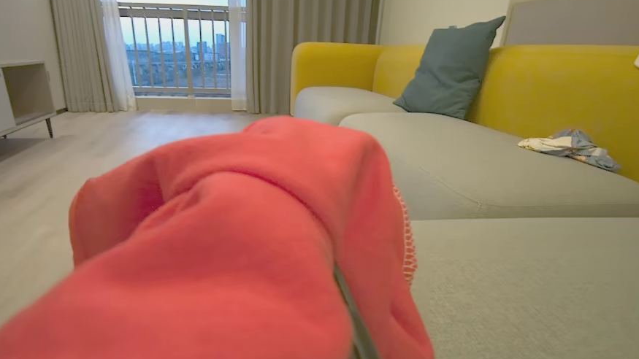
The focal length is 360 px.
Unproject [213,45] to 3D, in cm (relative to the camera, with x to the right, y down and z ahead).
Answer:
(-103.9, -131.6, 354.5)

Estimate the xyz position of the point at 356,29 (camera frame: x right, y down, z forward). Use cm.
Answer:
(35.6, -144.9, 360.9)

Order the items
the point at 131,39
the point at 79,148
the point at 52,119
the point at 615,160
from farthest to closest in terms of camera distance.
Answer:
the point at 131,39 > the point at 52,119 > the point at 79,148 > the point at 615,160

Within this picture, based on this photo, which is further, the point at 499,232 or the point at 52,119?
the point at 52,119

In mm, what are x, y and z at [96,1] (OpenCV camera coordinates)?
(-1901, -1526, 2984)

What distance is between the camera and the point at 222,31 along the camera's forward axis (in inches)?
138.89

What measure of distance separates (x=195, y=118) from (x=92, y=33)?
3.859 feet

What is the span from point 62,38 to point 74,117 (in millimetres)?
695

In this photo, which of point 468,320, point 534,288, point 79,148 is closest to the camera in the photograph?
point 468,320

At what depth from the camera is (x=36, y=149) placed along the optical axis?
80.90 inches

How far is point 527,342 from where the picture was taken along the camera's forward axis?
13.02 inches

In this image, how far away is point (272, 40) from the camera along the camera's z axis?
3.486 meters

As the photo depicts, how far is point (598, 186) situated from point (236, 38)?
3325 millimetres

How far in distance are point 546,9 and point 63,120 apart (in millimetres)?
3276

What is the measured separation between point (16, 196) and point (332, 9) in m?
3.029

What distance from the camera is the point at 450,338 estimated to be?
33.2cm

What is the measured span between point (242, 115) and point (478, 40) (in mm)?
2224

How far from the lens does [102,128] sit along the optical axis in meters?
2.621

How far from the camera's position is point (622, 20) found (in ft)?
4.446

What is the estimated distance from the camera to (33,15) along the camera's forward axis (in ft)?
8.615

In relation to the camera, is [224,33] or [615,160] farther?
[224,33]

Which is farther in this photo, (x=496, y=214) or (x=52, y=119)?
(x=52, y=119)

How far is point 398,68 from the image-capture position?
96.59 inches
